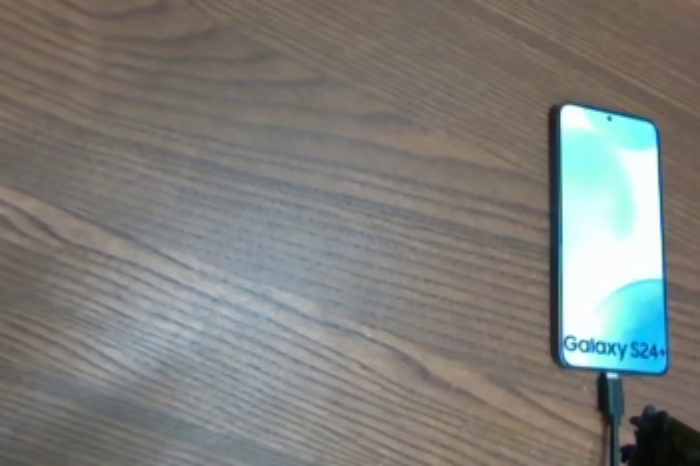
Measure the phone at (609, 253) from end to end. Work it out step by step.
Actual size ≈ 15.7 cm
Opposite edges: (608, 110), (611, 370)
Size in the image = √((611 - 608)² + (370 - 110)²) = 260 px
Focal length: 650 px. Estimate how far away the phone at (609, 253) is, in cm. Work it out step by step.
Depth = focal length · actual size / size in the image = 650 · 15.7 / 260 = 39.2 cm
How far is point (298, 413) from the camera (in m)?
0.315
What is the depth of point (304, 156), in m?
0.341
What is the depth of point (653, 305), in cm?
37.9
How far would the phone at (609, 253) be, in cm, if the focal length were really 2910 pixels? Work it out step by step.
Depth = focal length · actual size / size in the image = 2910 · 15.7 / 260 = 175.7 cm
